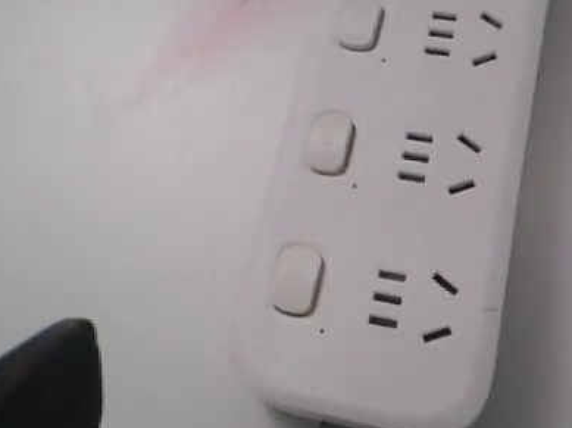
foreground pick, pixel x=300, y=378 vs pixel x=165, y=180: Pixel x=300, y=378
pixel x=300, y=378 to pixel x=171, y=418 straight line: 5.4 cm
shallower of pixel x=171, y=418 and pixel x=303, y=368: Pixel x=303, y=368
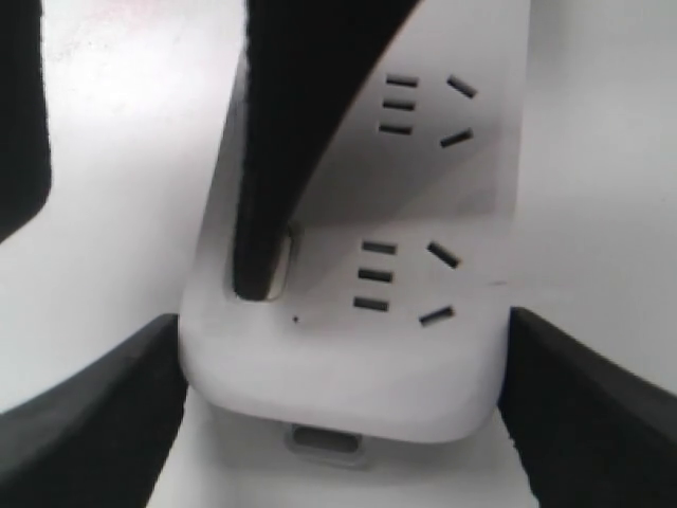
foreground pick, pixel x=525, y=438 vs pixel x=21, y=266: Pixel x=525, y=438
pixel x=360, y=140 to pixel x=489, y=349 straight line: 5.5 cm
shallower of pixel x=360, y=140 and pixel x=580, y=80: Pixel x=360, y=140
